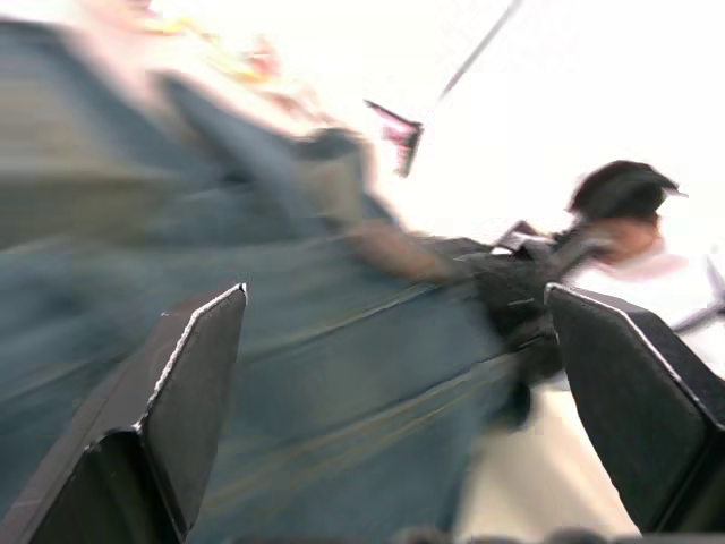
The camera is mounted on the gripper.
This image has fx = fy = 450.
Query: What's the distance to the point at (219, 149) from the camera position? Reply in plain English.
Result: About 304 mm from the camera.
Query: how far away is the point at (282, 164) from the point at (240, 194)
Reply in plain English.
Result: Around 79 mm.
Query: Give an estimate of the distance between the point at (512, 423) and the point at (696, 492). Reply in plain English.
Result: Just about 230 mm.
Query: Estimate the camera's range to the point at (696, 492). Reply in plain English.
Result: 60 mm.
Query: For this image, determine the depth of the point at (655, 363). Reply in plain English.
Result: It's about 68 mm away.
